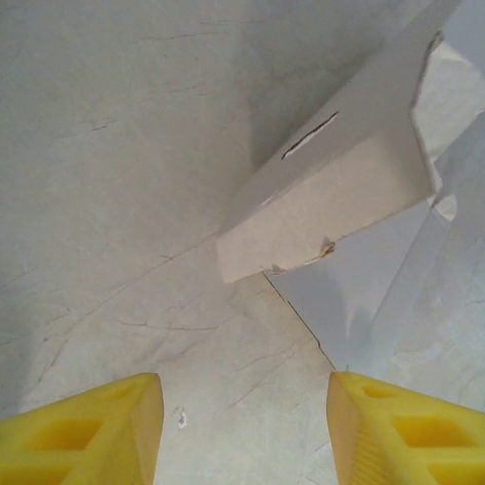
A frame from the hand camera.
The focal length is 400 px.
Question: How far must the end effector move forward until its tips are level with the box at (328,202)?
Answer: 0.06 m.

Question: Would you say the box at (328,202) is left or right of the gripper?
Answer: Right.

